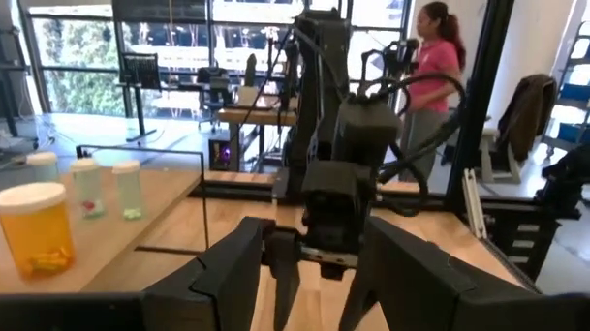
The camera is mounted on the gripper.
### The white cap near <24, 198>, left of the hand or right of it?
left

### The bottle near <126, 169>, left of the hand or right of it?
left

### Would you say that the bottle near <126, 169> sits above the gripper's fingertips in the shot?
yes

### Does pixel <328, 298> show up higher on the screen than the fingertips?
no

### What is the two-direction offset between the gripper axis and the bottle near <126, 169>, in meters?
0.173 meters to the left; 0.048 meters down

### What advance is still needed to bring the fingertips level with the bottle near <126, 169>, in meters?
about 0.209 meters

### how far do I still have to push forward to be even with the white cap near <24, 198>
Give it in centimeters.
about 11.0 centimeters

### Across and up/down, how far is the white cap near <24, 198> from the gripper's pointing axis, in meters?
0.199 meters to the left; 0.037 meters down

